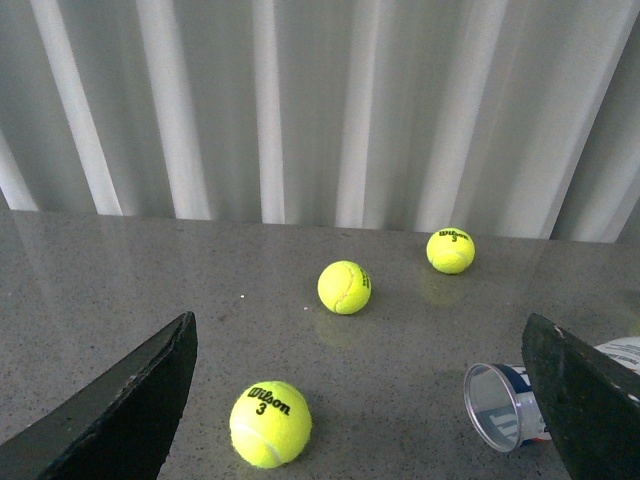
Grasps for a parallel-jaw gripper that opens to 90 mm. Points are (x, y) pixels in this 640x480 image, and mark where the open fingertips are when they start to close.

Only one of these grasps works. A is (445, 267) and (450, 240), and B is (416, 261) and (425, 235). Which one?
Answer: A

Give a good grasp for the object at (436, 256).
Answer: [[422, 249], [478, 258]]

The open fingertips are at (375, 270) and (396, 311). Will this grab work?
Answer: No

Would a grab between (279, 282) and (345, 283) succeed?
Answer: No

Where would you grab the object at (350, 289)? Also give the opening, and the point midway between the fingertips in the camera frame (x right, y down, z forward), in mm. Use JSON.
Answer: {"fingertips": [[310, 284], [377, 287]], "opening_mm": 85, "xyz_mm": [31, 50, 507]}

